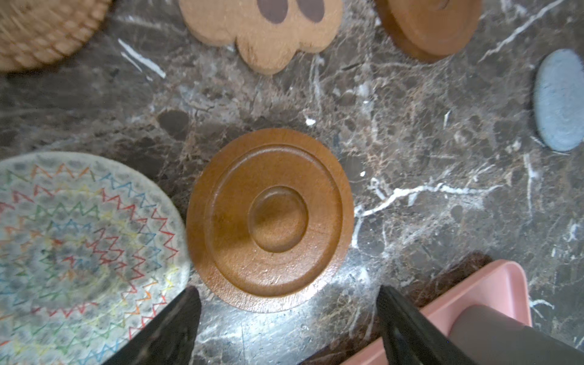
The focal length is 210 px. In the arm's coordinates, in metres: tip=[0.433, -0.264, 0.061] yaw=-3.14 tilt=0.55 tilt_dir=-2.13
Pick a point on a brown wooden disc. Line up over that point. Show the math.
Brown wooden disc: pixel (270, 217)
Spot straight below the gripper: (269, 268)
Error right in the picture ≈ 0.000 m
Error up in the picture ≈ 0.030 m
Picture right, in the arm's axes = (cos(yaw), sin(yaw)) = (cos(-3.14), sin(-3.14)) = (-1.000, -0.002)
Picture up, in the arm's axes = (-sin(yaw), cos(yaw)) = (0.002, -1.000)
Move = error right × picture right + error up × picture up = 0.000 × (-1.000, -0.002) + 0.030 × (0.002, -1.000) = (0.000, -0.030) m
New position = tip + move = (0.433, -0.264) + (0.000, -0.030) = (0.433, -0.294) m
Distance to move = √(0.000² + (-0.030)²) = 0.030 m
Lined up to begin with (within 0.02 m)? 0.030 ≥ 0.02, so no
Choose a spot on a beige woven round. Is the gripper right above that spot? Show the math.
Beige woven round: pixel (79, 252)
Spot straight below the gripper: (269, 268)
Error right in the picture ≈ -0.096 m
Error up in the picture ≈ 0.019 m
Picture right, in the arm's axes = (cos(yaw), sin(yaw)) = (cos(-3.14), sin(-3.14)) = (-1.000, -0.002)
Picture up, in the arm's axes = (-sin(yaw), cos(yaw)) = (0.002, -1.000)
Move = error right × picture right + error up × picture up = -0.096 × (-1.000, -0.002) + 0.019 × (0.002, -1.000) = (0.096, -0.019) m
New position = tip + move = (0.433, -0.264) + (0.096, -0.019) = (0.529, -0.283) m
Distance to move = √(0.096² + (-0.019)²) = 0.098 m
Lined up (within 0.02 m)? 0.098 ≥ 0.02, so no
